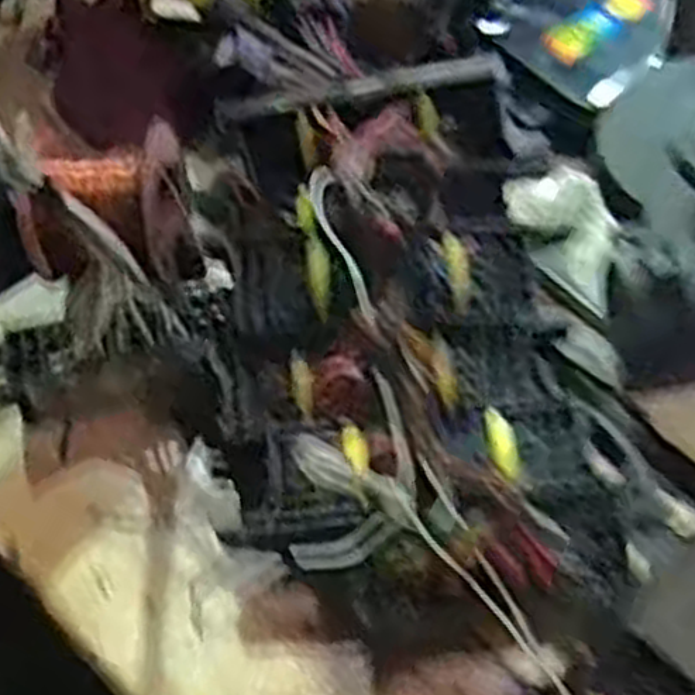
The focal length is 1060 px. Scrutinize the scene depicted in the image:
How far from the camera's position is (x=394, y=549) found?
1.407 ft

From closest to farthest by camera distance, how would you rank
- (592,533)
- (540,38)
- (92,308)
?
(592,533), (92,308), (540,38)

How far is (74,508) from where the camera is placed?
508 mm

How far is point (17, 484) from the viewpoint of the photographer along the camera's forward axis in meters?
0.517

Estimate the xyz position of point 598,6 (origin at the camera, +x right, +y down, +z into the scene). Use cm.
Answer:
(14.8, -19.8, 64.2)

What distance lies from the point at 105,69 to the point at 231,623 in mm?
380

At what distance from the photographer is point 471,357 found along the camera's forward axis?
0.483 metres

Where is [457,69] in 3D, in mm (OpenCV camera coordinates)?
(56, -138, 555)

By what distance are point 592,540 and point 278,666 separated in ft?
0.473

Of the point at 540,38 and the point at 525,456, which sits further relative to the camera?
the point at 540,38

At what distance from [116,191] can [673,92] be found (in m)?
0.271

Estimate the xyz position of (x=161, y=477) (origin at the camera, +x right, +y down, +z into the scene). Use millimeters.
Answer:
(-87, 61, 501)

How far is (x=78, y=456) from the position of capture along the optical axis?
51.5 cm

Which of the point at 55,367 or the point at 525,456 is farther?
the point at 55,367

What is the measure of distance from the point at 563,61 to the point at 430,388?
248 mm

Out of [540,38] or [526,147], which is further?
[540,38]

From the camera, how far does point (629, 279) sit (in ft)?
1.551

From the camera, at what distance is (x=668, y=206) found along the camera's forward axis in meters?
0.500

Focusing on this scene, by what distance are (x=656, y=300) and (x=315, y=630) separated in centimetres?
21.0

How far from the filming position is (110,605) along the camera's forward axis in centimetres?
47.2

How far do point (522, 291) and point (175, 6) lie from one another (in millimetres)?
310

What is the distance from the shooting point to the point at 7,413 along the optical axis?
1.755 ft

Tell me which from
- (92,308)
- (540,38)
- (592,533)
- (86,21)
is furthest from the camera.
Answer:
(86,21)
